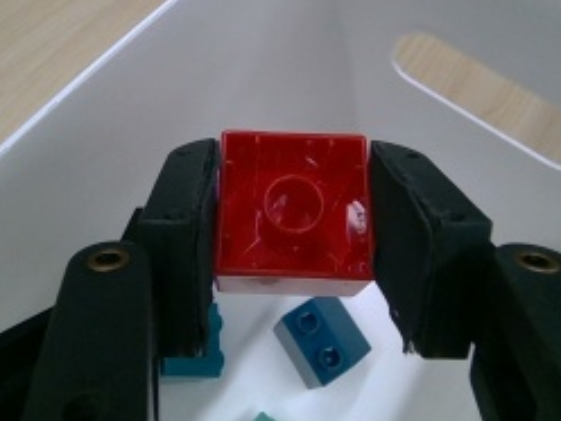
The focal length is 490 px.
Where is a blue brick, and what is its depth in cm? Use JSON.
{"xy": [317, 333], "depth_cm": 20.6}
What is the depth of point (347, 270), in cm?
9.2
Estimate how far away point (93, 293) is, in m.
0.063
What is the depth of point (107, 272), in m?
0.067
